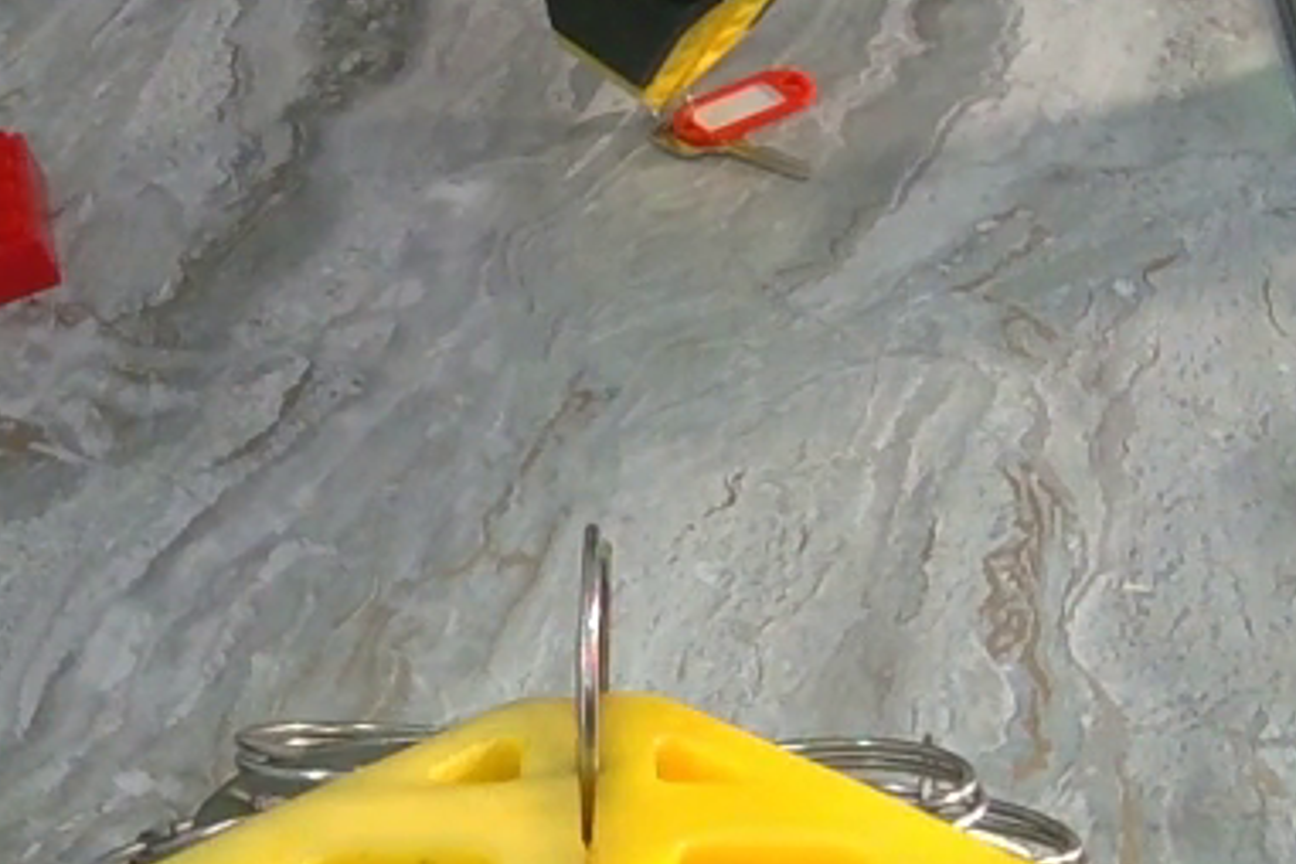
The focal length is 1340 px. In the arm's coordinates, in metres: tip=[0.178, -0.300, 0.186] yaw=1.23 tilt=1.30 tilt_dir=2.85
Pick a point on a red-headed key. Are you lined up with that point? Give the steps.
Red-headed key: at (743, 107)
Spot straight below the gripper: below the picture
Offset right in the picture ≈ 0.026 m
Offset up in the picture ≈ 0.300 m
Picture right, in the arm's axes = (cos(yaw), sin(yaw)) = (cos(1.23), sin(1.23)) = (0.334, 0.942)
Picture up, in the arm's axes = (-sin(yaw), cos(yaw)) = (-0.942, 0.334)
Move = offset right · picture right + offset up · picture up = 0.026 · (0.334, 0.942) + 0.300 · (-0.942, 0.334) = (-0.274, 0.125) m
Goal = tip + move = (0.178, -0.300) + (-0.274, 0.125) = (-0.096, -0.175) m
Distance to move = √((-0.274)² + 0.125²) = 0.301 m
Lined up (within 0.02 m)? 0.301 ≥ 0.02, so no
